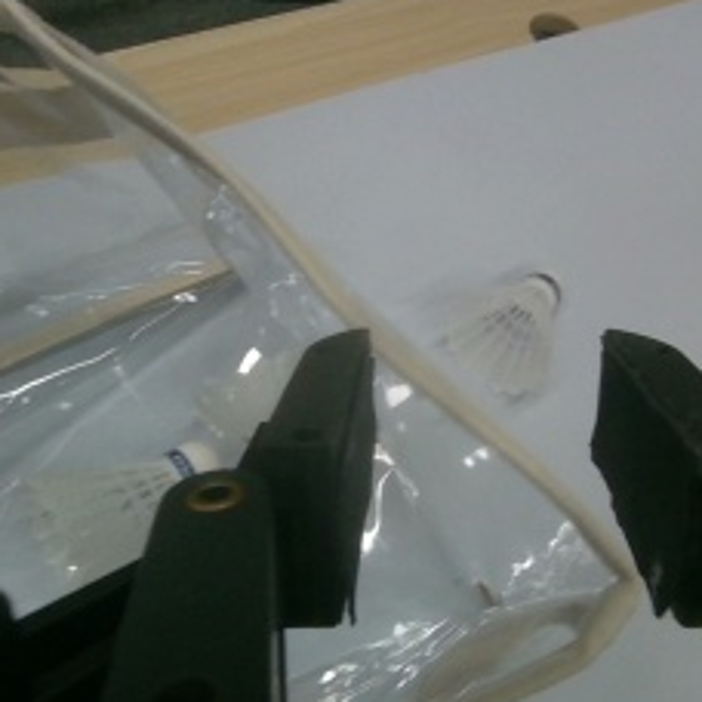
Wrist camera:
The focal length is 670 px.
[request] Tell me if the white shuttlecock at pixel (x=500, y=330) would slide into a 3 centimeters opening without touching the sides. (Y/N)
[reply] N.
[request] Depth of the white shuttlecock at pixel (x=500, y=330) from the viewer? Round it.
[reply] 40 centimeters.
